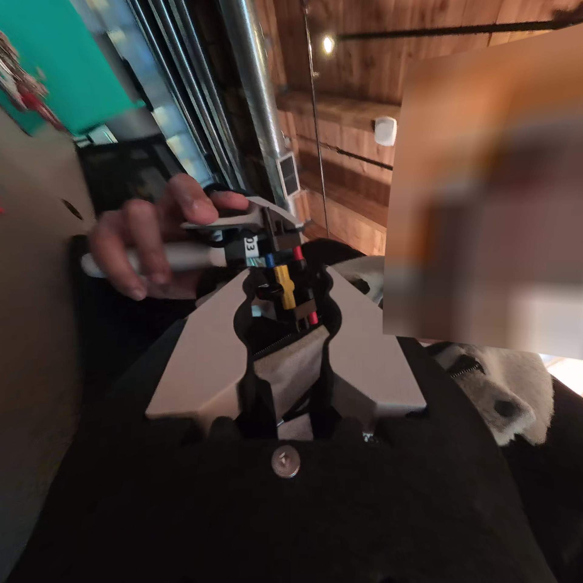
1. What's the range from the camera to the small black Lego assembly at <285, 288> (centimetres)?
The small black Lego assembly at <285, 288> is at a depth of 13cm.
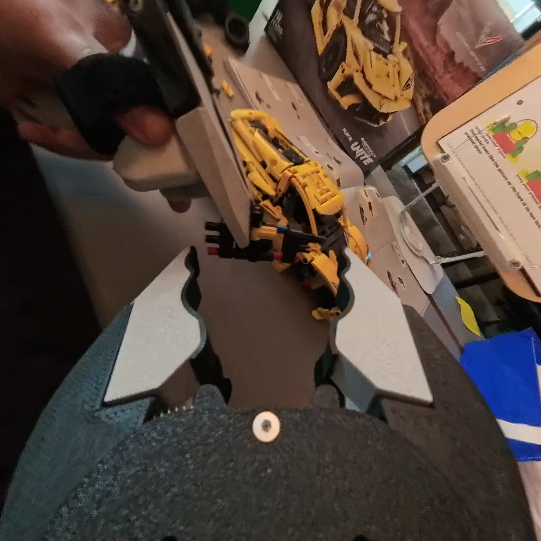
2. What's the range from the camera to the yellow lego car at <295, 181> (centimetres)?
The yellow lego car at <295, 181> is at a depth of 22cm.
